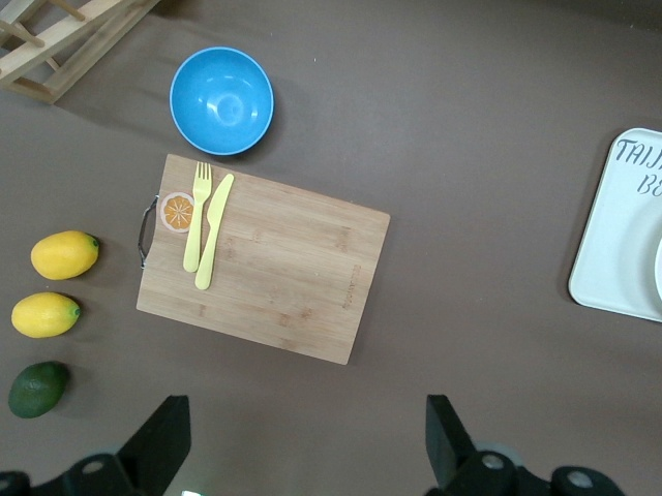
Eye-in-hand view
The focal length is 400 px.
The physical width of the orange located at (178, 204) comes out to forty-six millimetres.
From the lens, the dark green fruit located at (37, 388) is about five hundred seventy-seven millimetres away.
